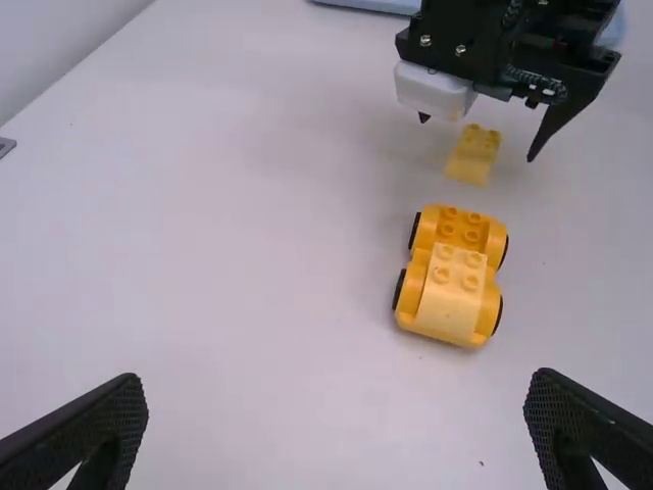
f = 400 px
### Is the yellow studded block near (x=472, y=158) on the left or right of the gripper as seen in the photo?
right

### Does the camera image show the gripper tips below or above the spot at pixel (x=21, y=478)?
above

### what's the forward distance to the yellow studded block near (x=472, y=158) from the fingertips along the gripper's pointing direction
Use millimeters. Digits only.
240

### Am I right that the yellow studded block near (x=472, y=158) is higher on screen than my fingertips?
yes

